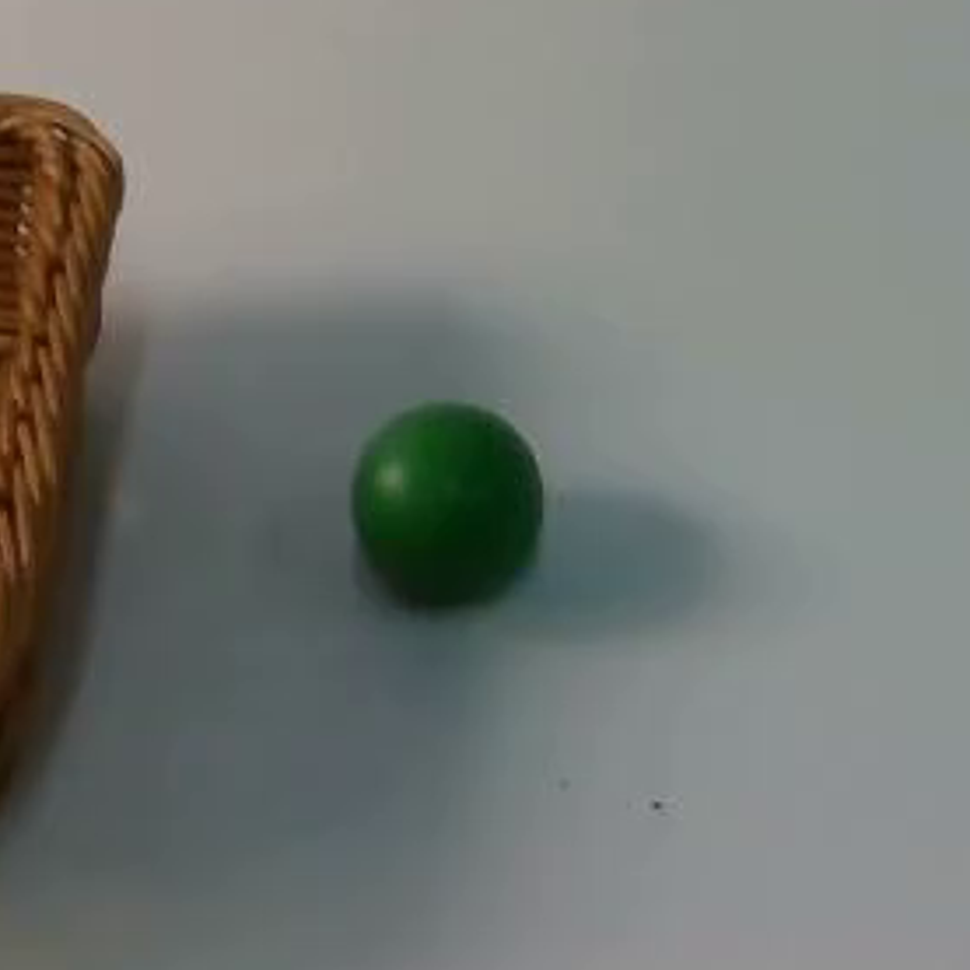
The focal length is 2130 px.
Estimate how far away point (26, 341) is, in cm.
47.9
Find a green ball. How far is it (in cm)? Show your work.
Position in the image: (449, 492)
Edge pixels: (446, 404), (446, 604)
Size in the image = 604 - 404 = 200 px
Actual size ≈ 4.5 cm
Distance = focal length × actual size / size in the image = 2130 × 4.5 / 200 = 47.9 cm
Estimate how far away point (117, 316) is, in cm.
56.4
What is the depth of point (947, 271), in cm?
56.3
